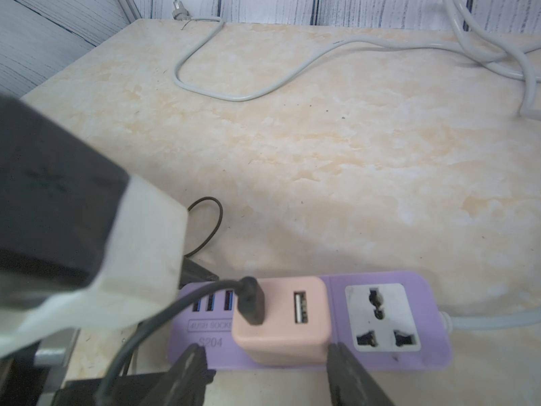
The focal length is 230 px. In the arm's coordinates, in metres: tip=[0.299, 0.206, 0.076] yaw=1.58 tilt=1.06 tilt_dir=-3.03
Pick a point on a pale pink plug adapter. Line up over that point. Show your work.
Pale pink plug adapter: pixel (290, 340)
Where the gripper would land: (267, 342)
Offset right in the image ≈ 0.010 m
Offset up in the image ≈ 0.000 m
Image right, in the arm's axes = (cos(yaw), sin(yaw)) = (cos(1.58), sin(1.58)) = (-0.009, 1.000)
Image up, in the arm's axes = (-sin(yaw), cos(yaw)) = (-1.000, -0.009)
Move = offset right · image right + offset up · image up = 0.010 · (-0.009, 1.000) + 0.000 · (-1.000, -0.009) = (0.000, 0.010) m
Target = tip + move = (0.299, 0.206) + (0.000, 0.010) = (0.299, 0.216) m
Distance to move = √(0.000² + 0.010²) = 0.010 m
Already lined up (within 0.02 m)? 0.010 < 0.02, so yes
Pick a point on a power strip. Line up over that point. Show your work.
Power strip: pixel (408, 343)
Where the gripper would land: (267, 342)
Offset right in the image ≈ 0.065 m
Offset up in the image ≈ 0.001 m
Image right, in the arm's axes = (cos(yaw), sin(yaw)) = (cos(1.58), sin(1.58)) = (-0.009, 1.000)
Image up, in the arm's axes = (-sin(yaw), cos(yaw)) = (-1.000, -0.009)
Move = offset right · image right + offset up · image up = 0.065 · (-0.009, 1.000) + 0.001 · (-1.000, -0.009) = (-0.002, 0.065) m
Target = tip + move = (0.299, 0.206) + (-0.002, 0.065) = (0.297, 0.271) m
Distance to move = √((-0.002)² + 0.065²) = 0.065 m
Already lined up (within 0.02 m)? 0.065 ≥ 0.02, so no
